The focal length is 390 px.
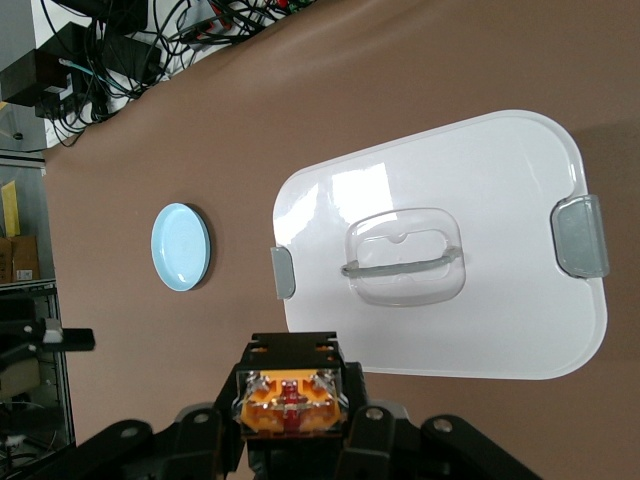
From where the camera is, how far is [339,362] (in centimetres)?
12.8

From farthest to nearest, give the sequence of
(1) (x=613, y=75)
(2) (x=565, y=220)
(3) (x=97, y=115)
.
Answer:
(3) (x=97, y=115), (1) (x=613, y=75), (2) (x=565, y=220)

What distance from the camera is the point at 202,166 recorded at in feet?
2.537

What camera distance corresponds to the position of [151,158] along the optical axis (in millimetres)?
865

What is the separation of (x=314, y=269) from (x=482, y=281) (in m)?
0.185

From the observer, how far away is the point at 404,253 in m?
0.391

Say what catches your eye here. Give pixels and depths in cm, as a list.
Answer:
- switch (289, 402): 12.1 cm

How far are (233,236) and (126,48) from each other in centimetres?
52.9

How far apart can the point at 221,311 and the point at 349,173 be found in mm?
467

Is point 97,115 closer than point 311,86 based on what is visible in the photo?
No

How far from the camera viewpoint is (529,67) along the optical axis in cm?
45.2

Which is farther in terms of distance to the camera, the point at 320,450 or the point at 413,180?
the point at 413,180

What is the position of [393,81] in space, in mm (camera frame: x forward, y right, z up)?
(544, 100, 226)

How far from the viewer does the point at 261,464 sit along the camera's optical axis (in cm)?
12.2

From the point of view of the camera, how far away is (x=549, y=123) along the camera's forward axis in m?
0.317

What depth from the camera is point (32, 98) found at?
1015 mm

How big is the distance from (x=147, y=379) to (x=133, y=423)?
93.6 cm

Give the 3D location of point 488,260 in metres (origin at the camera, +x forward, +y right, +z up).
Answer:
(0.346, 0.149, -0.017)
